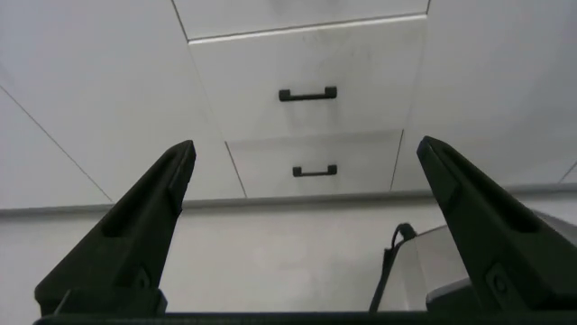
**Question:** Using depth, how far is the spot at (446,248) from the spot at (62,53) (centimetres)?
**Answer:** 74.9 centimetres.

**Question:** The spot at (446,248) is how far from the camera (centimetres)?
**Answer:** 52.9 centimetres.

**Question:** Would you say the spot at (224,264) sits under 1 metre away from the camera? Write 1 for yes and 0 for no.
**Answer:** 1

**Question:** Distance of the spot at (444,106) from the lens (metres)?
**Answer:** 0.547 metres.

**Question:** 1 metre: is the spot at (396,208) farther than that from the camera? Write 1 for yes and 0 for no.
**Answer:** 0

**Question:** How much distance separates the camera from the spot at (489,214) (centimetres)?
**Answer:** 8.7 centimetres.

